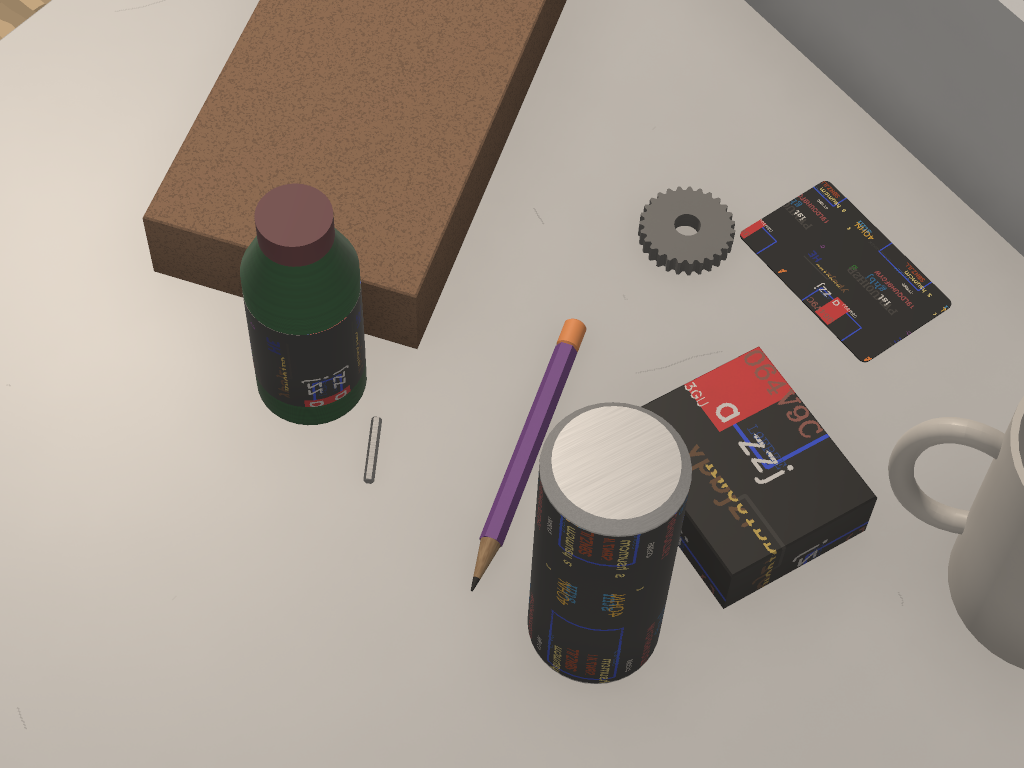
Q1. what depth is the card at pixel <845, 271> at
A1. About 90.4cm.

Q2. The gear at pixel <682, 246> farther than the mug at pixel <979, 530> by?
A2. About 12.3cm.

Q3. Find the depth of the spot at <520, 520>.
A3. About 83.5cm.

